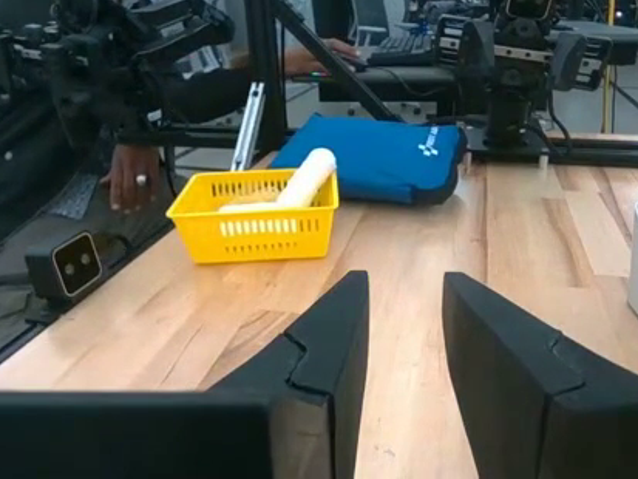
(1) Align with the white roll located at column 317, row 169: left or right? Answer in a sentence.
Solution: From the hand's current position, the white roll located at column 317, row 169 is to the left.
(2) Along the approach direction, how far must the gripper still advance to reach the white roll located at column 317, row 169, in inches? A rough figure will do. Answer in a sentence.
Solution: Along where the gripper points, the separation between its tips and the white roll located at column 317, row 169 is 16 inches.
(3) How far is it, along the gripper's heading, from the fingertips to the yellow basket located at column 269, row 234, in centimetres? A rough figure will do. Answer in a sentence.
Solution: The along-axis distance from the fingertips to the yellow basket located at column 269, row 234 works out to 32 centimetres.
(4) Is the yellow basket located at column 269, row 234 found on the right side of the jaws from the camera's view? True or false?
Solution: false
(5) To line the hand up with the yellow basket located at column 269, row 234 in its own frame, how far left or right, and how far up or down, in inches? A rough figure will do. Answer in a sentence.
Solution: Move the gripper 4 inches to the left and 5 inches down.
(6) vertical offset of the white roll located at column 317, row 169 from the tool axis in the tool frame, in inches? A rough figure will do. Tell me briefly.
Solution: Move 4 inches down.
